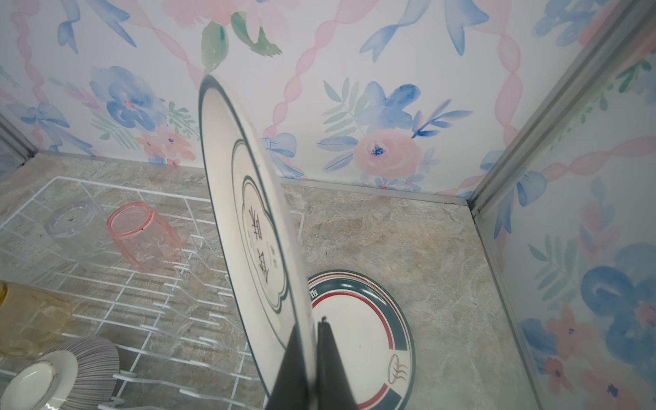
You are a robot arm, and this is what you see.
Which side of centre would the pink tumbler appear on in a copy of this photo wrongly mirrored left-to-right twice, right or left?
left
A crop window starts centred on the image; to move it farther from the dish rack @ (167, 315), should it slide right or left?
right
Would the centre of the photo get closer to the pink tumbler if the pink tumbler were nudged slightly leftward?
no
